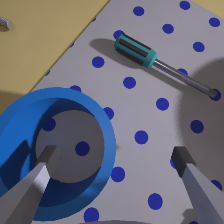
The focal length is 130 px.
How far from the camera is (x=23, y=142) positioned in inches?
4.97

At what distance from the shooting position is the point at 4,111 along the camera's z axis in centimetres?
10.4

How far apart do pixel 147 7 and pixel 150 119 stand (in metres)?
0.153

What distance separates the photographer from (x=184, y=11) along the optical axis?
177 mm

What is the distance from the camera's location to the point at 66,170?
0.461 feet

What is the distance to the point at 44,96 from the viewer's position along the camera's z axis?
10.6 centimetres

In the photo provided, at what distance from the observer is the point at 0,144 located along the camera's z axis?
0.332 ft

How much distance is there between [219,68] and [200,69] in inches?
0.93

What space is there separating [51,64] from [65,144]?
98mm

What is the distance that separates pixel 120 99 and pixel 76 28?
0.112 meters

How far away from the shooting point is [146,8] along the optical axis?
0.585 ft

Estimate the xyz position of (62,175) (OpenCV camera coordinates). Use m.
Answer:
(-0.050, 0.065, 0.140)

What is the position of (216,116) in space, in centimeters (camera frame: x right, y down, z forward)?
(12.1, 0.5, 15.0)

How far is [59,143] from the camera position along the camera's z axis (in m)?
0.146

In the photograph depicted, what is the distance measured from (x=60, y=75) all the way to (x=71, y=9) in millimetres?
96

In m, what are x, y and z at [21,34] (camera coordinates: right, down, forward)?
(-0.114, -0.098, 0.174)

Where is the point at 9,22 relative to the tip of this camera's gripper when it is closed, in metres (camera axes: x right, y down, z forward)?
(-0.124, -0.139, 0.050)

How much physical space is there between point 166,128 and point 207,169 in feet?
0.200

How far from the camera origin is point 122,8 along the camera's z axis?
7.03 inches
